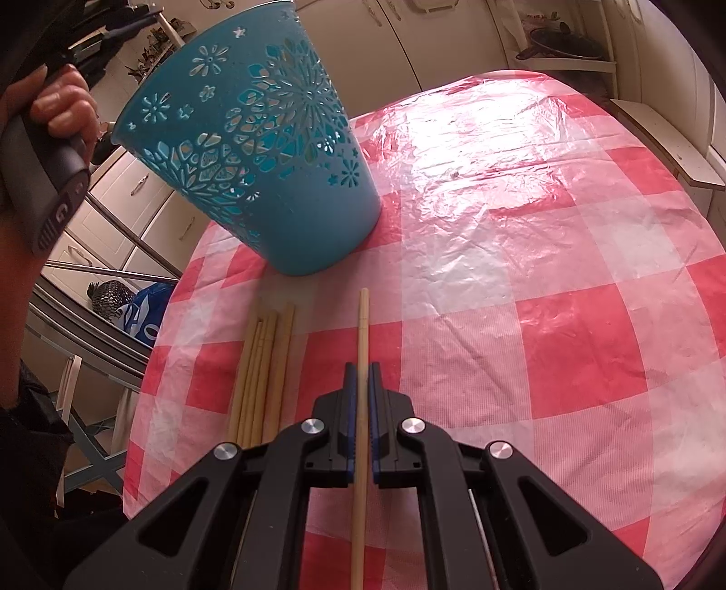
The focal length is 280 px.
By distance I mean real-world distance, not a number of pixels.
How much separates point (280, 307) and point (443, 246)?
113mm

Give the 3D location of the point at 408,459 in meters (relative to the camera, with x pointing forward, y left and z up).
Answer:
(0.070, -0.013, -0.044)

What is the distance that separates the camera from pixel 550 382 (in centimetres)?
9.1

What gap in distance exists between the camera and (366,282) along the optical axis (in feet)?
0.537

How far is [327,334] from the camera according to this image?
15.6cm

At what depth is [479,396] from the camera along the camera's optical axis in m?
0.103

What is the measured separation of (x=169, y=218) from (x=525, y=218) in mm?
1347

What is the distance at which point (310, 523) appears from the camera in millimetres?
99

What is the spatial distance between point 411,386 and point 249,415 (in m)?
0.098

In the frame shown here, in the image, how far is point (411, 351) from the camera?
129 mm

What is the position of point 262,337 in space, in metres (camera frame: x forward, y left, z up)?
(0.177, 0.067, -0.022)

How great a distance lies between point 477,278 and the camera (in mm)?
132

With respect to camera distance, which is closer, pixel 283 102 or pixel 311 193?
pixel 283 102

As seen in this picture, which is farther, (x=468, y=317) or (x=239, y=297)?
(x=239, y=297)

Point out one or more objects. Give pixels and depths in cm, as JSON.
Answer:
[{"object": "teal basket", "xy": [258, 145], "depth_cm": 10.8}]

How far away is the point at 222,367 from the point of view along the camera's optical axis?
180 millimetres

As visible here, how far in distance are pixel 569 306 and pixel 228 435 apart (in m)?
0.198

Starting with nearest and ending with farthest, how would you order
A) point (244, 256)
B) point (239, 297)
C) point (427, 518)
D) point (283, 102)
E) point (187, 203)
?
point (427, 518) → point (283, 102) → point (239, 297) → point (244, 256) → point (187, 203)
